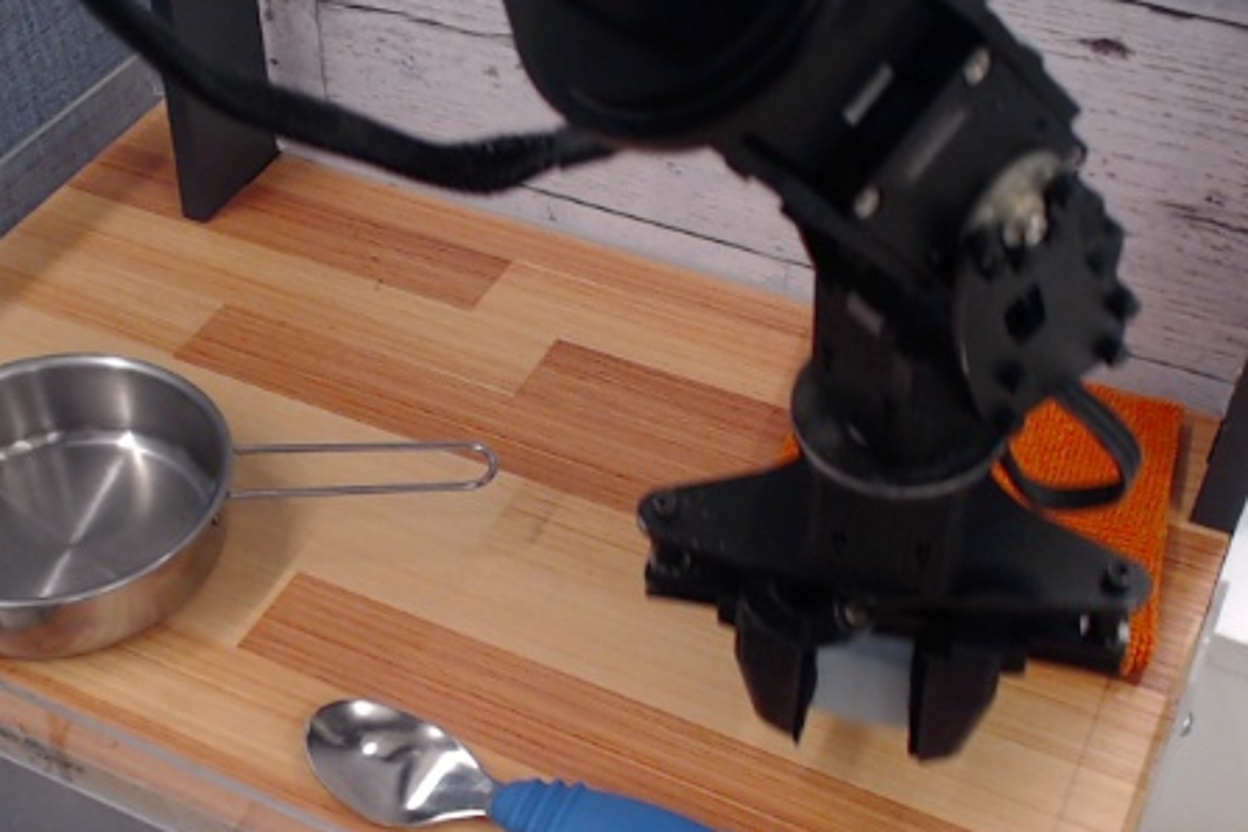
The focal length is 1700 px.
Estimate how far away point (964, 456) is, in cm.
30.4
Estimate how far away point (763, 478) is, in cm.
36.1
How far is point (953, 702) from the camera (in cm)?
36.5
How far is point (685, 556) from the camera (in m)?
0.373
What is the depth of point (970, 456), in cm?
30.3
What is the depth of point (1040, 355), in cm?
28.0
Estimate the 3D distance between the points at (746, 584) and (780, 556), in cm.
1.6
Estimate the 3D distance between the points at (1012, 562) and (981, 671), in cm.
2.5
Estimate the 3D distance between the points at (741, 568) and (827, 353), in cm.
8.0
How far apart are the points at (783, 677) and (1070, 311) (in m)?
0.126
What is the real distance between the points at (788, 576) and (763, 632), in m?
0.013
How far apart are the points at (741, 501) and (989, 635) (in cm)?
5.8
